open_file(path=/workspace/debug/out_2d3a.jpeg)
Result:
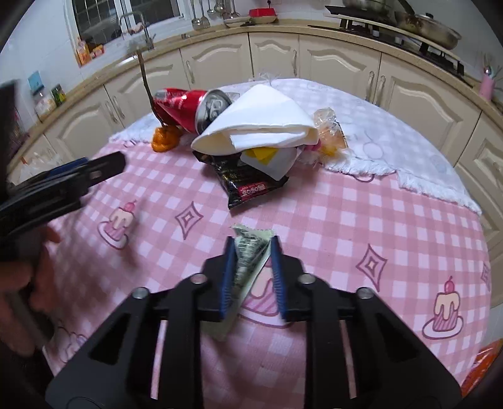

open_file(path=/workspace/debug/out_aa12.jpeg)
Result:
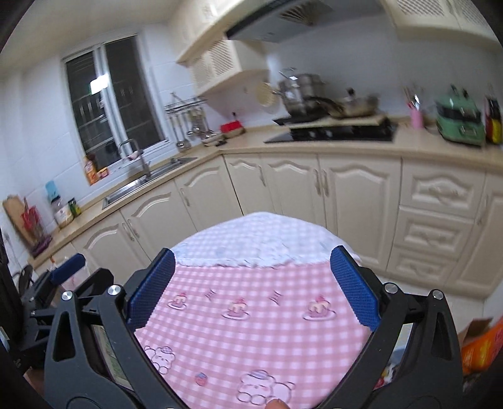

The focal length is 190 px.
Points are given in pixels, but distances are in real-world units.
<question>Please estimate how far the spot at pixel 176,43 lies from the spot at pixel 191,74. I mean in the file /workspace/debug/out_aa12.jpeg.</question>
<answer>From the spot at pixel 176,43 to the spot at pixel 191,74 it is 15.9 in.</answer>
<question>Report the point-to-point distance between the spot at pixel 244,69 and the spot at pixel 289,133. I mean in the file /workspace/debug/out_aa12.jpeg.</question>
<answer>A straight line from the spot at pixel 244,69 to the spot at pixel 289,133 would be 24.1 in long.</answer>
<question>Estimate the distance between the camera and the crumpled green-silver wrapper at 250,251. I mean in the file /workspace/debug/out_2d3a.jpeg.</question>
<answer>Along the camera's viewing axis, the crumpled green-silver wrapper at 250,251 is 4.7 in out.</answer>
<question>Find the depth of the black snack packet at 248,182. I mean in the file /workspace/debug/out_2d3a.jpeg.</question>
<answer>Seen from the camera, the black snack packet at 248,182 lies at a depth of 6.0 in.</answer>
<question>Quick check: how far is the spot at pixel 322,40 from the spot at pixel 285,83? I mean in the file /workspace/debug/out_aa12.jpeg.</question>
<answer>The straight-line distance between the spot at pixel 322,40 and the spot at pixel 285,83 is 19.3 in.</answer>
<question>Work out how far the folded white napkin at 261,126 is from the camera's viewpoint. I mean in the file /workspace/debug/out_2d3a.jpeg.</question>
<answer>The camera sees the folded white napkin at 261,126 at a depth of 5.1 in.</answer>
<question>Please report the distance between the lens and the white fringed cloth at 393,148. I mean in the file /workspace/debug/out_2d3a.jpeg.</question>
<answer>Looking through the camera, the white fringed cloth at 393,148 is about 6.9 in away.</answer>
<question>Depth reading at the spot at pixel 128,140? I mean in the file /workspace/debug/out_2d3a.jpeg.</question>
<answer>Measured from the camera, the spot at pixel 128,140 is 9.9 in away.</answer>
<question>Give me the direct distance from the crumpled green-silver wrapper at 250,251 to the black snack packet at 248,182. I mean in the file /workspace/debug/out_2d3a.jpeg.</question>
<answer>The black snack packet at 248,182 lies at a distance from the crumpled green-silver wrapper at 250,251 of about 2.2 in.</answer>
